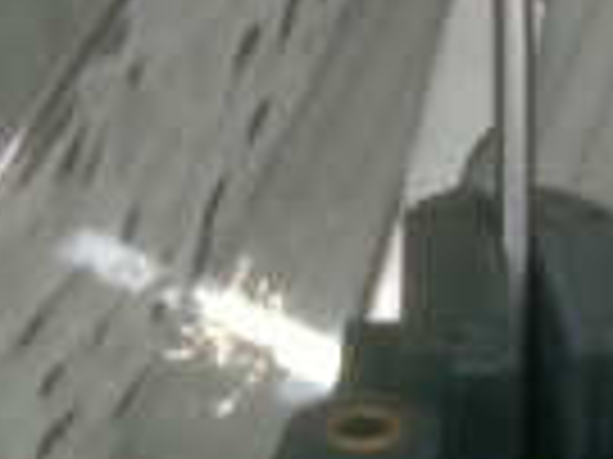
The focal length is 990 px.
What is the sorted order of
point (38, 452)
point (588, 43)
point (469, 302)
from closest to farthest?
point (469, 302) → point (38, 452) → point (588, 43)

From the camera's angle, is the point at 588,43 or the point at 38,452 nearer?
the point at 38,452

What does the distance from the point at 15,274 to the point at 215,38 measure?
51 mm

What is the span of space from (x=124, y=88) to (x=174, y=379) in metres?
0.068

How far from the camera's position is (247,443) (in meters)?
0.184

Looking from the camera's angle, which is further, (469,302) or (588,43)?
(588,43)

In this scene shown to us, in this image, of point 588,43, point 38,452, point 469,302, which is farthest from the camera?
point 588,43

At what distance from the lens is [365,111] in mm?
207

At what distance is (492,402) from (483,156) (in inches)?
5.18

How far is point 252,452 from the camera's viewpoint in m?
0.183

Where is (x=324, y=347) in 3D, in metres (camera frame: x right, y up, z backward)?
(0.004, -0.022, -0.188)

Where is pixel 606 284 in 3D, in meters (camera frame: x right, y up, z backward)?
(0.025, -0.004, -0.079)

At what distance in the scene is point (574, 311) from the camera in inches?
2.97

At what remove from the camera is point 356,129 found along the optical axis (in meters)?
0.205

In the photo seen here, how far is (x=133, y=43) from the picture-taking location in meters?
0.139

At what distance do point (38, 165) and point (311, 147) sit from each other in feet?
0.273

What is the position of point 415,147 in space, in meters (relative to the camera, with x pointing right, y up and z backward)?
(0.023, 0.017, -0.202)

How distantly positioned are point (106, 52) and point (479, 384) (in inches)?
3.18

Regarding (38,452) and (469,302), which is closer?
(469,302)

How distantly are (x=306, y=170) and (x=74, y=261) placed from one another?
0.067 meters

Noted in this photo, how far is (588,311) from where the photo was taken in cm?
7.5

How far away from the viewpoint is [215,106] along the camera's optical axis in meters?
0.171

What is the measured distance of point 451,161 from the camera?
0.200 m
